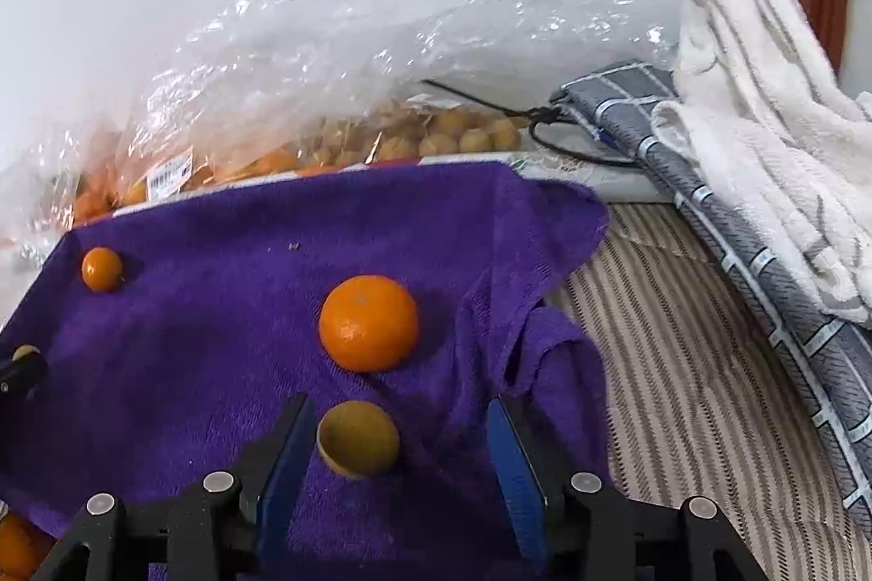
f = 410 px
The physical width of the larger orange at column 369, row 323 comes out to 4 cm.
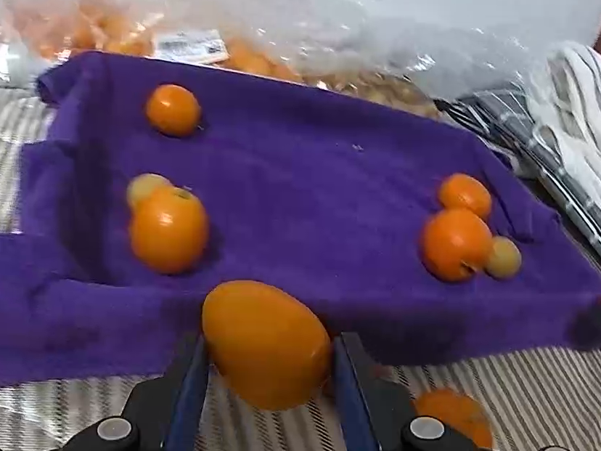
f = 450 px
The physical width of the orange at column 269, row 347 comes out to 4 cm.
